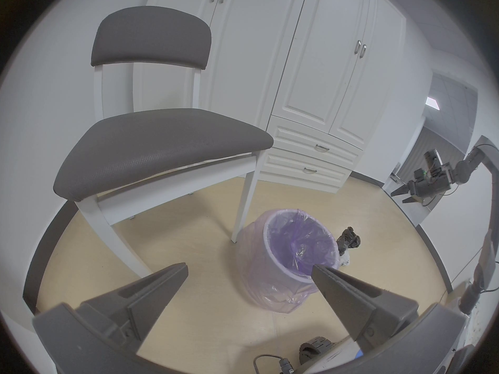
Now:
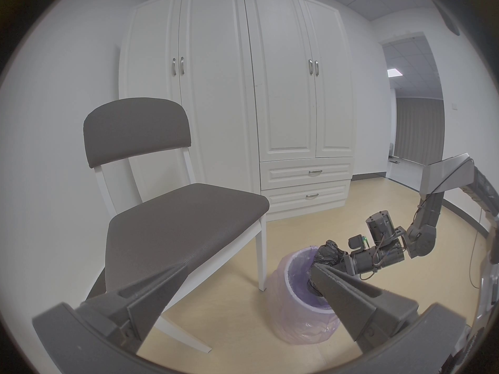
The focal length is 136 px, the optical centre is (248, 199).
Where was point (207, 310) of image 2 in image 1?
[173, 247]
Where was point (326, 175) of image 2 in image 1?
[330, 156]
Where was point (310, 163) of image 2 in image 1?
[320, 137]
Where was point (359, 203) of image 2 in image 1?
[349, 197]
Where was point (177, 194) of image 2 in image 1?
[174, 111]
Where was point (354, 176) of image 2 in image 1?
[354, 172]
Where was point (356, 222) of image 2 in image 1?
[340, 212]
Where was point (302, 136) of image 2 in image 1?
[323, 107]
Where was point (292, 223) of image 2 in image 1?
[281, 189]
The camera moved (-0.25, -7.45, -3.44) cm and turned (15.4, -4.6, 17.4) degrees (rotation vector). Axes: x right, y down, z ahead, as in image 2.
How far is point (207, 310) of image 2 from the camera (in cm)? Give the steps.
Same point in image 1: (173, 247)
Lens distortion: too large to triangulate
Depth by eye ≈ 44.8 cm
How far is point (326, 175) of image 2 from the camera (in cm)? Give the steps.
Same point in image 1: (330, 156)
Lens distortion: too large to triangulate
Depth by eye ≈ 91.1 cm
